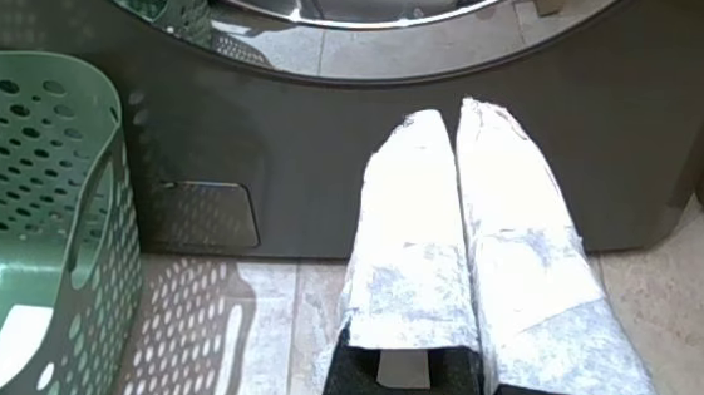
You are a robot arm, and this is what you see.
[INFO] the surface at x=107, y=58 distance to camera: 67.5 cm.
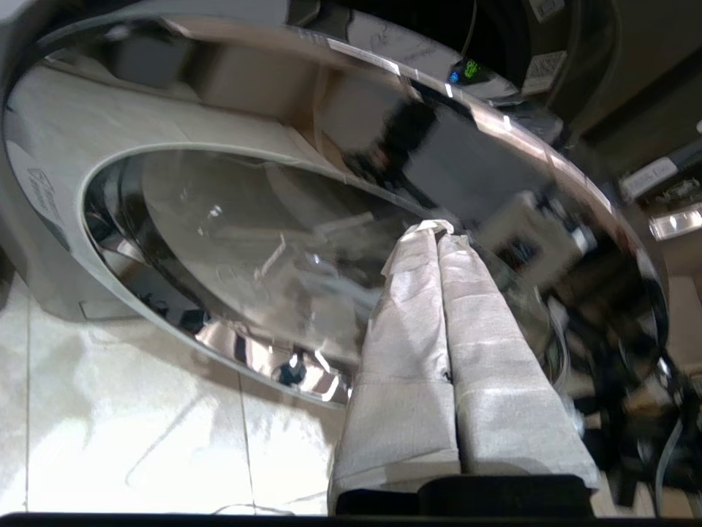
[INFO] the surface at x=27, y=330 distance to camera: 87.9 cm.
